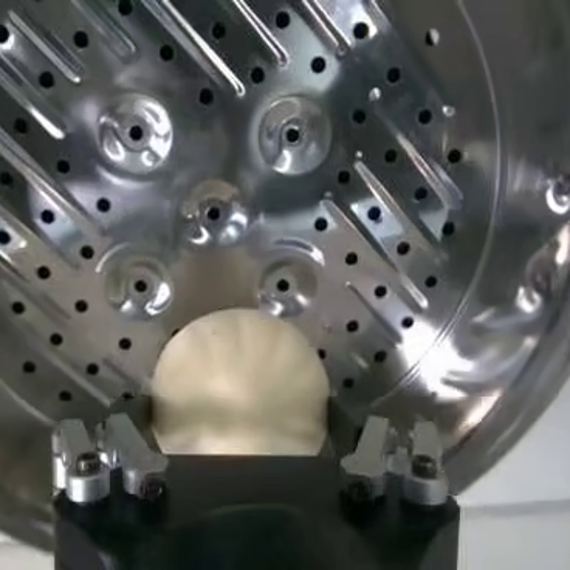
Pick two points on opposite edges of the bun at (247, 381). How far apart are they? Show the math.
True size ≈ 8.6 cm
Edge pixels: (151, 381), (329, 381)
Size in pixels = 329 − 151 = 178 px
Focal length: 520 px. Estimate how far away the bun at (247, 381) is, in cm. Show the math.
Distance = focal length × true size ÷ size in pixels = 520 × 8.6 ÷ 178 = 25.1 cm
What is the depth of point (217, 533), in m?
0.129
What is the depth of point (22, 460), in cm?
23.4
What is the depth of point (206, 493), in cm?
14.9
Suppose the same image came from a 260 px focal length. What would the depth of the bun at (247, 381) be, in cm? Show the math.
Distance = focal length × true size ÷ size in pixels = 260 × 8.6 ÷ 178 = 12.6 cm
